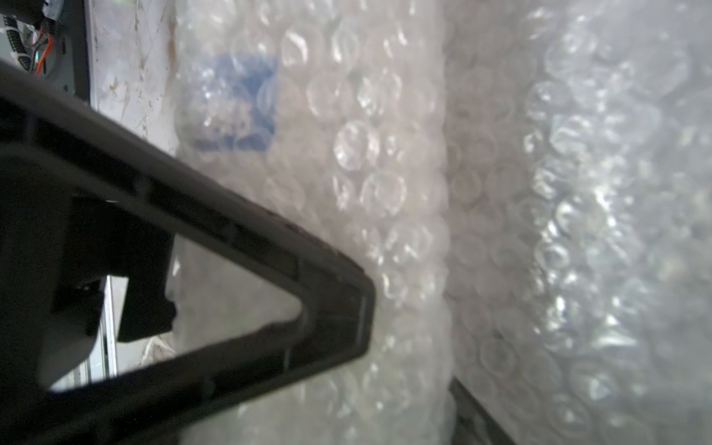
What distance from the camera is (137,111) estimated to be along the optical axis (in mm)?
189

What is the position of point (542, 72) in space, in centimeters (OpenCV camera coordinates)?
(5.7, -4.4, 9.9)

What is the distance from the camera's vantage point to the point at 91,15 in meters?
0.21

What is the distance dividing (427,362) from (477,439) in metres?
0.02

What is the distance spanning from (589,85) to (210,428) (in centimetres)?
13.2

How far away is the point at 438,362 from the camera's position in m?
0.08

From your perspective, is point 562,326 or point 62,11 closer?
point 562,326

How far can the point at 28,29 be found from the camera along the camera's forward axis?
0.736 ft

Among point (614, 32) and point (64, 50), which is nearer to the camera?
point (614, 32)

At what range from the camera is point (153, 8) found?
0.587ft

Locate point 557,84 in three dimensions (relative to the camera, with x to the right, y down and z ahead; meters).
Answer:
(0.060, -0.039, 0.098)

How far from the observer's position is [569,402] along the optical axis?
0.10 m

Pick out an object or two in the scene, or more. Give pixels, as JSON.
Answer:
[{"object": "roll", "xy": [362, 146]}]

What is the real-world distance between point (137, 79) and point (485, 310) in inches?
9.51

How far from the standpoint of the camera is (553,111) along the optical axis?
0.324 feet

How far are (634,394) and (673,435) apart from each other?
0.01 meters

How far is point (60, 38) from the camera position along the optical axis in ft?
0.70
